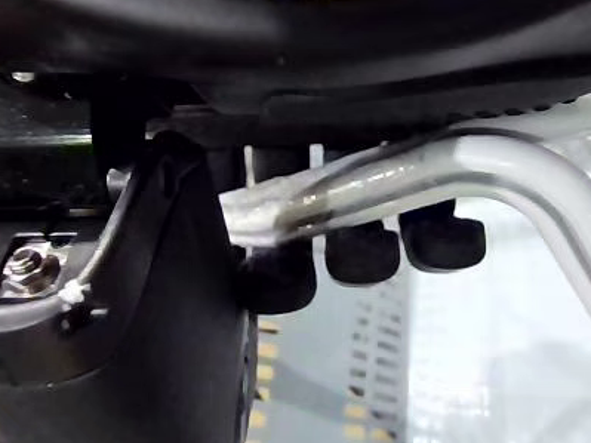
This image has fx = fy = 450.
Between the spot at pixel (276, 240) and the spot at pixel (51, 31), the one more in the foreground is the spot at pixel (51, 31).
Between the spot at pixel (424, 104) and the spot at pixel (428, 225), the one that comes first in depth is the spot at pixel (424, 104).
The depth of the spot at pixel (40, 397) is 5 centimeters.
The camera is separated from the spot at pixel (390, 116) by 7 centimeters.
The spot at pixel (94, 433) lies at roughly 6 centimeters from the camera.
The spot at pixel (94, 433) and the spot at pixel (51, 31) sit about 5 centimeters from each other.
